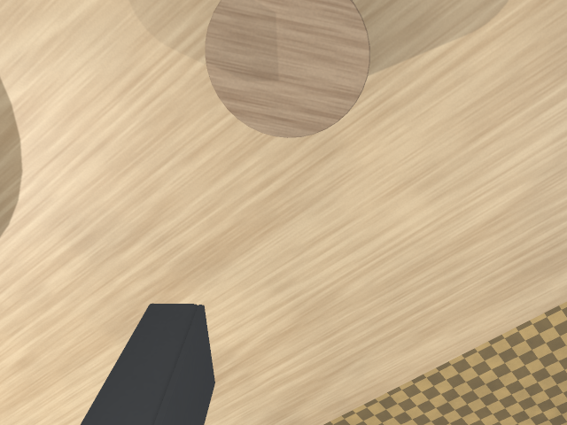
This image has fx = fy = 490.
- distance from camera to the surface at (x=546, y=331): 1.009 meters
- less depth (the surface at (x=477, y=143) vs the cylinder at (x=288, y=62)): the cylinder at (x=288, y=62)
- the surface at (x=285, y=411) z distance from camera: 0.287 meters
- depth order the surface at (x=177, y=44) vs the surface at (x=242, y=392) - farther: the surface at (x=242, y=392)
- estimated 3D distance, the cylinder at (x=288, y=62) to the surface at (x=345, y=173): 0.077 meters
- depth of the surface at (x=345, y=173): 0.215 meters
